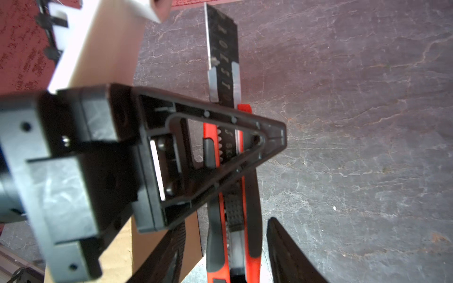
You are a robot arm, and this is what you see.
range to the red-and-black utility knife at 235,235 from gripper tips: 13 mm
